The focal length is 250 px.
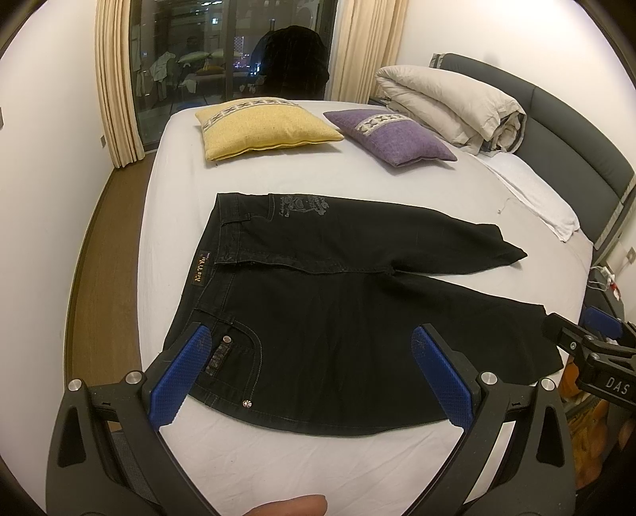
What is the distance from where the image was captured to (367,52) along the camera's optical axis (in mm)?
1685

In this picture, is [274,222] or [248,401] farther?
[274,222]

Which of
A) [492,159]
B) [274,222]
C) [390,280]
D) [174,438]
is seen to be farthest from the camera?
[492,159]

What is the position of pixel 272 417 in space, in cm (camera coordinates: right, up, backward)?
(-4.7, -18.6, -23.6)

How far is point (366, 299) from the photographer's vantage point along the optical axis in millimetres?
367

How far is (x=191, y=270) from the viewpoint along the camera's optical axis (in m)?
0.35

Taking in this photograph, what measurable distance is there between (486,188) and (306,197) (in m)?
0.79

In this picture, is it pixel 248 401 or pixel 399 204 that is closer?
pixel 248 401

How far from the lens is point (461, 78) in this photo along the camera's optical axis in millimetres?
951

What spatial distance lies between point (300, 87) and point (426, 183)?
1482mm

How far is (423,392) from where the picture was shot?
0.887 ft

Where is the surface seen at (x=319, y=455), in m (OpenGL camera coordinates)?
(0.007, -0.225, -0.209)

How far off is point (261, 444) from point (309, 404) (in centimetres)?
7.6

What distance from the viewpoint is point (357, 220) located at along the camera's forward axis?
49.7cm

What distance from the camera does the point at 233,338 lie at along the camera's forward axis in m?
0.30

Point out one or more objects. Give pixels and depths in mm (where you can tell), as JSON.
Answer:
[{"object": "grey headboard", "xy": [568, 147]}, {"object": "white sheet", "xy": [357, 179], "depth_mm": 623}]

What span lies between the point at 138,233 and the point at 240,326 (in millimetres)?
1193

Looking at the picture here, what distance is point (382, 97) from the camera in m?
1.89
